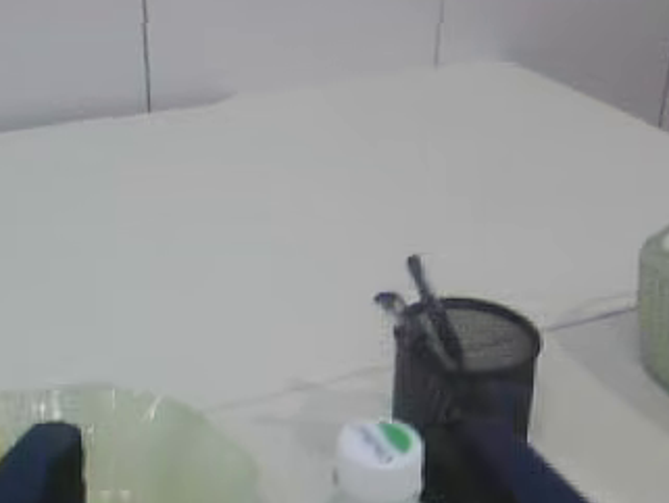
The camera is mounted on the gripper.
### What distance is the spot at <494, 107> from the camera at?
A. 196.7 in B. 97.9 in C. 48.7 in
C. 48.7 in

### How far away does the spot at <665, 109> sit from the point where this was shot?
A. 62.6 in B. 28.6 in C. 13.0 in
A. 62.6 in

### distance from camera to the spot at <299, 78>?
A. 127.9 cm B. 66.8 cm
A. 127.9 cm

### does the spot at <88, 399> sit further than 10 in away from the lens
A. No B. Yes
B. Yes

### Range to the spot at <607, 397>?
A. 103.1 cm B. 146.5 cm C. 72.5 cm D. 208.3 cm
C. 72.5 cm

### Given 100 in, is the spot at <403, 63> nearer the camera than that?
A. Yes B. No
A. Yes

